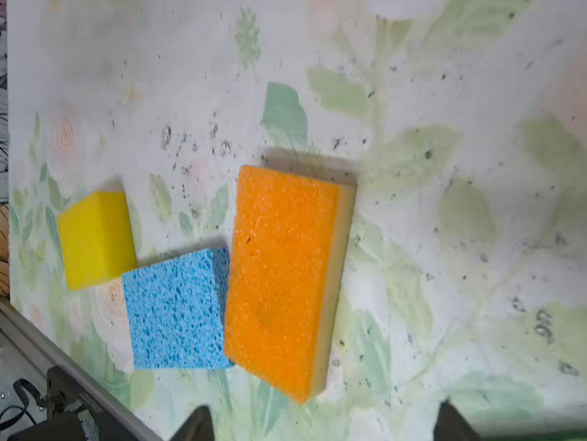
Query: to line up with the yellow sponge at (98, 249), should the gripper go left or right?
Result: Left.
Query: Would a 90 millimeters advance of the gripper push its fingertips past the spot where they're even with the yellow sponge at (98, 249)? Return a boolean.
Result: False
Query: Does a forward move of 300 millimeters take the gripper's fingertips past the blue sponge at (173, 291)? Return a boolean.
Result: True
